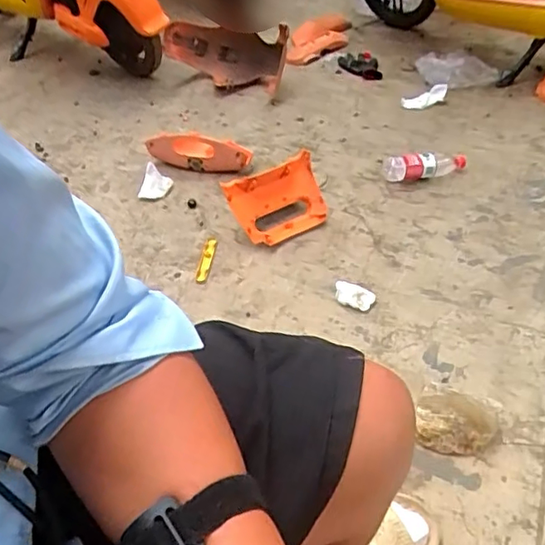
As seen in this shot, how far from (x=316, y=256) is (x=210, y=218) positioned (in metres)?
0.287

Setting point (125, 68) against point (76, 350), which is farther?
point (125, 68)

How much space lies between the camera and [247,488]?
314mm

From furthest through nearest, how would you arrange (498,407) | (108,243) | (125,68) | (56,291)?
(125,68) > (498,407) > (108,243) > (56,291)

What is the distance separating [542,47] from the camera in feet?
6.337

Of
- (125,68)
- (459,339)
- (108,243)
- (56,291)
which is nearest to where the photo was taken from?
(56,291)

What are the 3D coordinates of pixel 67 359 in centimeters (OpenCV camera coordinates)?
(-11.1, 4.7, 30.0)

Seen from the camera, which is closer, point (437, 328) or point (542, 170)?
point (437, 328)

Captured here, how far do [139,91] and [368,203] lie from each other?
2.879ft

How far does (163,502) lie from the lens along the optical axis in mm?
291

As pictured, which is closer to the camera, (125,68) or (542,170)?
(542,170)

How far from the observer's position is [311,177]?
1.353 m

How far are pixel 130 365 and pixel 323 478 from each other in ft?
0.489

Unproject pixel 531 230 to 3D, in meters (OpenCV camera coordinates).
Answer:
(0.623, -0.101, 1.336)

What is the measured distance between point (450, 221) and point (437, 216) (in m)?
0.036

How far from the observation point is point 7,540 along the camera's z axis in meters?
0.340

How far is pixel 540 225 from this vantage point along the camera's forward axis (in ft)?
4.395

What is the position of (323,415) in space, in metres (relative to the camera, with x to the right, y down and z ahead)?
(0.035, 0.097, 0.376)

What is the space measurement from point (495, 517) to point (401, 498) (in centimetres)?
14.4

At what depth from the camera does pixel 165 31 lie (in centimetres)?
166.9

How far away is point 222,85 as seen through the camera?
5.846ft

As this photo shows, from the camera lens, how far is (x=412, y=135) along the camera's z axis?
1.646m

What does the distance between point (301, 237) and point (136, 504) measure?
3.421ft
